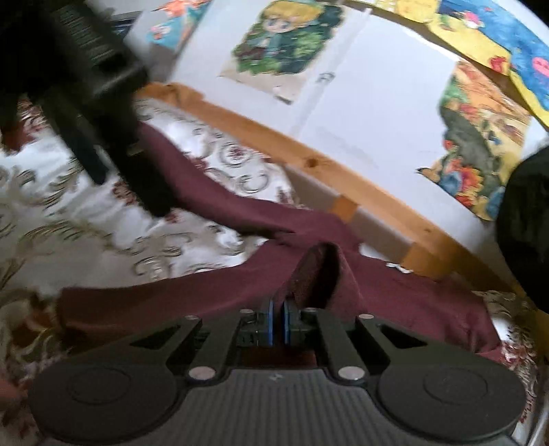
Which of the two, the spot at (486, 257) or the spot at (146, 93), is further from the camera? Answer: The spot at (146, 93) is more distant.
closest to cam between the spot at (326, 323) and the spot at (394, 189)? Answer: Looks like the spot at (326, 323).
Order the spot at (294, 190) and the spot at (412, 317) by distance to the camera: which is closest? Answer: The spot at (412, 317), I think.
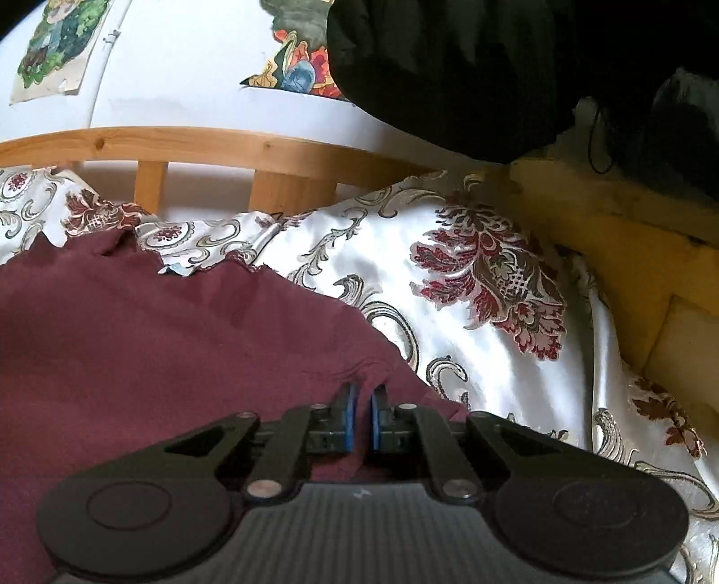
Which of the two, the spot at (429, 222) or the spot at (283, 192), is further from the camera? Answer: The spot at (283, 192) is more distant.
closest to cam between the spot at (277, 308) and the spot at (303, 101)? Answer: Looks like the spot at (277, 308).
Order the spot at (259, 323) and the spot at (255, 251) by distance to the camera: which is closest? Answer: The spot at (259, 323), I think.
